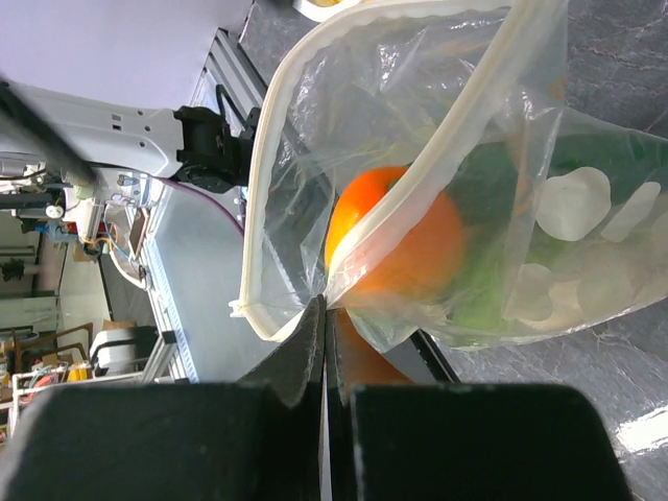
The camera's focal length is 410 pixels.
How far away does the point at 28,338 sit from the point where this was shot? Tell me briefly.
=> 4394 millimetres from the camera.
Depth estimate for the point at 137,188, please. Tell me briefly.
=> The camera is 867 millimetres from the point at 137,188.
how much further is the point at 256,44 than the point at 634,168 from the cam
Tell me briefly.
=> The point at 256,44 is 350 millimetres farther back.
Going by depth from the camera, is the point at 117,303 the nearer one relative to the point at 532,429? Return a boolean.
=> False
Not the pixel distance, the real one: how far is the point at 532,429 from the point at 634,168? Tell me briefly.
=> About 297 millimetres apart.
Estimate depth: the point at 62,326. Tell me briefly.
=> 4871 millimetres.
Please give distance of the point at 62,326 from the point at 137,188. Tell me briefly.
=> They're about 5015 millimetres apart.
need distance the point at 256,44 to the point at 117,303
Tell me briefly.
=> Looks like 4046 millimetres.
